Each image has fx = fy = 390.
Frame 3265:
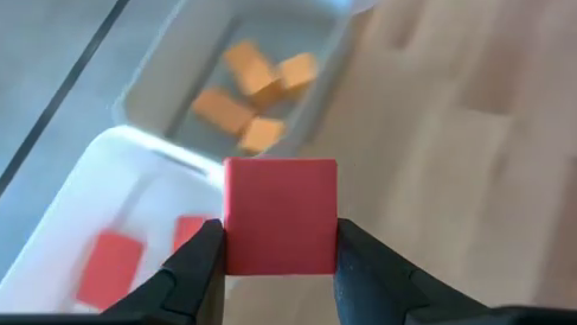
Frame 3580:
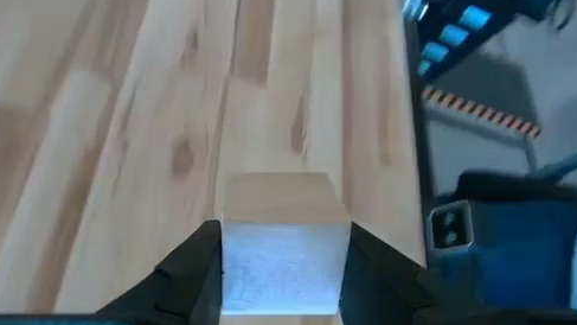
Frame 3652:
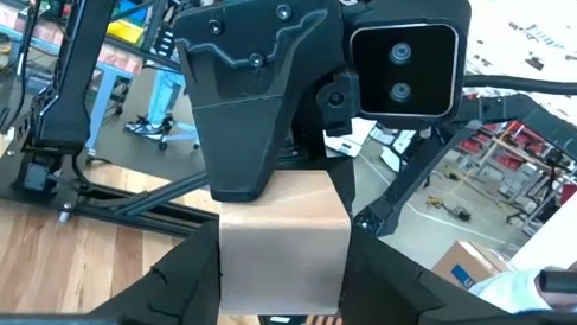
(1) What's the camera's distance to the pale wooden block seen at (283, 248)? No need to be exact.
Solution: 4 inches
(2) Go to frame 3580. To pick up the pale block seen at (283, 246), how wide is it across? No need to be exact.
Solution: 1 inch
